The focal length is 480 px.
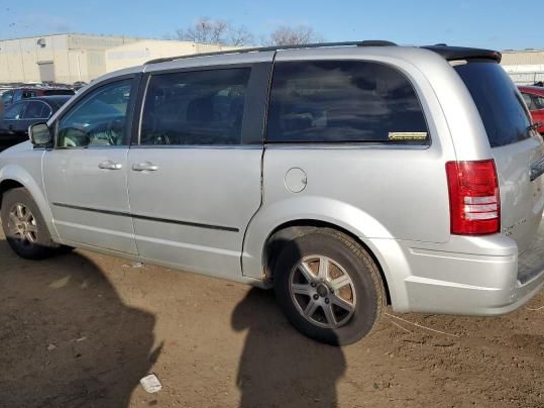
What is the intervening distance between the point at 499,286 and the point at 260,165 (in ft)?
5.18

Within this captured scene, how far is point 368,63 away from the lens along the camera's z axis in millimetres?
2883

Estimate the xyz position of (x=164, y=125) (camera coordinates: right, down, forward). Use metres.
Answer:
(-0.84, -0.61, 3.70)

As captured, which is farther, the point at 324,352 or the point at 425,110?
the point at 324,352

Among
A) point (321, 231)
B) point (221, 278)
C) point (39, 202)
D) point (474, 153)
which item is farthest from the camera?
point (39, 202)

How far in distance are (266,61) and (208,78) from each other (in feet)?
1.69

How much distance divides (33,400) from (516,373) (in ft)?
9.34

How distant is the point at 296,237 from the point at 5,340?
2185mm

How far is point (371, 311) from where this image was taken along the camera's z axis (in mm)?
2980

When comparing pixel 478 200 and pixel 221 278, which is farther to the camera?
pixel 221 278

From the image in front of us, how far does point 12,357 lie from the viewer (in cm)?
319

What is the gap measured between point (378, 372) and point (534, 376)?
0.92 meters

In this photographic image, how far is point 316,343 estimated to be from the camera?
10.7ft

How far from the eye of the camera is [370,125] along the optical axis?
285 centimetres

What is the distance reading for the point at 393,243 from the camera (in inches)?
110

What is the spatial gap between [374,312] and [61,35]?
7050 centimetres

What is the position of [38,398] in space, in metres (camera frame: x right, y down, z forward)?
(-1.34, 1.11, 2.76)

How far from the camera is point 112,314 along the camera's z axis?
3.76m

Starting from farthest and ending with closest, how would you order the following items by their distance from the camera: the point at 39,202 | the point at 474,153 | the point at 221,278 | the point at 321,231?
the point at 39,202
the point at 221,278
the point at 321,231
the point at 474,153

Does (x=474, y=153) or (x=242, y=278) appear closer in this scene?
(x=474, y=153)

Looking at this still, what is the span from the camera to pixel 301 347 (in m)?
3.22

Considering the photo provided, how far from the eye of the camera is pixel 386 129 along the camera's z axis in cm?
280

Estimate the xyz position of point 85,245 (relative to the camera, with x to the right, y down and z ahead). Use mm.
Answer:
(-1689, 379, 4336)
